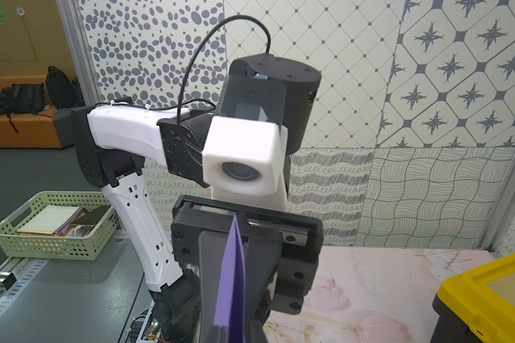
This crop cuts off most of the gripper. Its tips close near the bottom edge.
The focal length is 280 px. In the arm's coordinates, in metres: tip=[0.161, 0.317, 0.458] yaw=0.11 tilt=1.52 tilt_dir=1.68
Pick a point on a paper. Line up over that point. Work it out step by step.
Paper: at (232, 294)
Going straight down, the gripper lands at: (233, 337)
Error right in the image ≈ 0.000 m
Error up in the image ≈ 0.007 m
Image right, in the arm's axes = (cos(yaw), sin(yaw)) = (cos(0.11), sin(0.11)) = (0.994, 0.110)
Image up, in the arm's axes = (-sin(yaw), cos(yaw)) = (-0.110, 0.994)
Move = error right × image right + error up × image up = 0.000 × (0.994, 0.110) + 0.007 × (-0.110, 0.994) = (-0.001, 0.007) m
New position = tip + move = (0.161, 0.317) + (-0.001, 0.007) = (0.160, 0.324) m
Length of the move = √((-0.001)² + 0.007²) = 0.007 m
Lined up before moving (within 0.02 m)? 0.007 < 0.02, so yes
